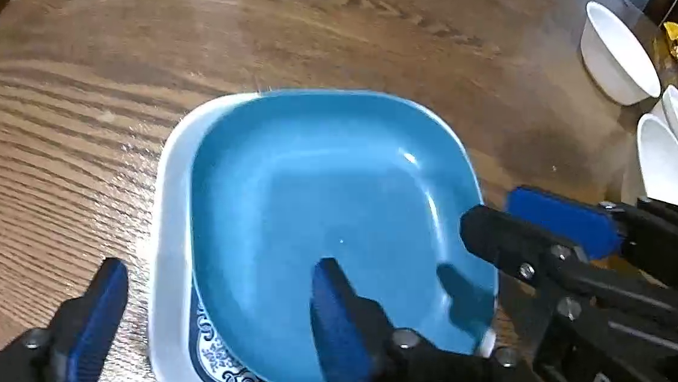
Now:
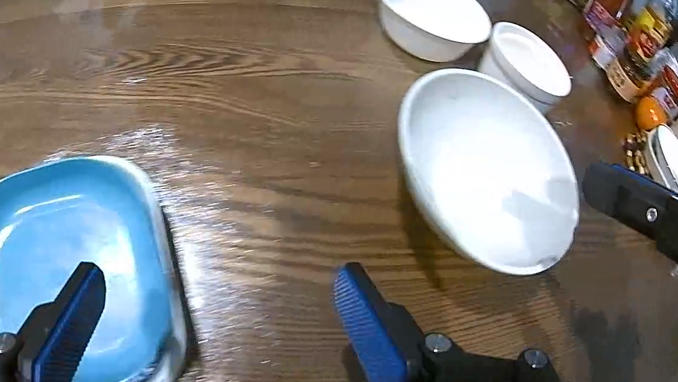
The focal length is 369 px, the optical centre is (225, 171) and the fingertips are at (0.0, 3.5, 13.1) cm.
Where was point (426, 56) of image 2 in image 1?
[609, 90]
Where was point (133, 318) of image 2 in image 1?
[439, 305]
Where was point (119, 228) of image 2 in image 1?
[426, 193]
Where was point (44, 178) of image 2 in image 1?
[326, 109]
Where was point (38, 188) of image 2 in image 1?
[315, 119]
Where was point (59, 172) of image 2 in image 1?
[349, 105]
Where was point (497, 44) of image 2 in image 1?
[672, 106]
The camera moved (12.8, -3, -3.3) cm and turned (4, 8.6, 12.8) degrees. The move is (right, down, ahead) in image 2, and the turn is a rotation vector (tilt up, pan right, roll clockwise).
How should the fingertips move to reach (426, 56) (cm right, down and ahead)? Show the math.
Match in image 1: (609, 90)
Lens distortion: too large to triangulate
Depth ≈ 27.5 cm
Right of the camera ≈ 17.5 cm
Down from the camera ≈ -10.0 cm
From the fingertips = (right, down, depth) - fingertips = (17.5, -10.0, 27.5) - (0.0, 3.5, 13.1) = (17.5, -13.5, 14.4) cm
Between the fingers? no
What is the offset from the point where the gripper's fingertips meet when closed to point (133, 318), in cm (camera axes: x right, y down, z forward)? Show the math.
Match in image 1: (439, 305)
Lens distortion: too large to triangulate
Depth ≈ 17.6 cm
Right of the camera ≈ -4.7 cm
Down from the camera ≈ 7.6 cm
From the fingertips = (right, down, depth) - fingertips = (-4.7, 7.6, 17.6) - (0.0, 3.5, 13.1) = (-4.7, 4.1, 4.5) cm
Between the fingers? no
